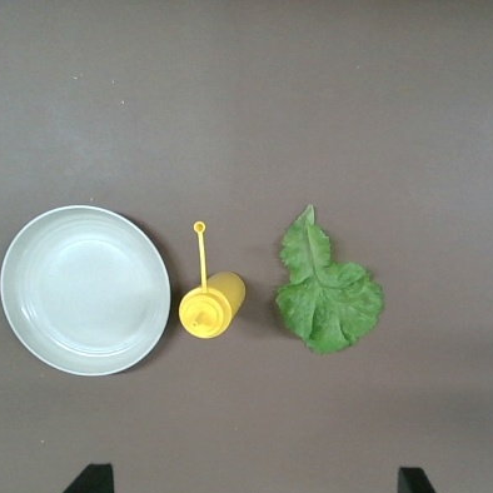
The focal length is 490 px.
1. A curtain drawn across the picture starting from the left side would cover which first, the lettuce or the yellow plastic squeeze bottle seen at [207, 312]?
the yellow plastic squeeze bottle
2. If the lettuce were moved to the opposite side of the gripper, would it then be to the right of the gripper from the camera's view?
no
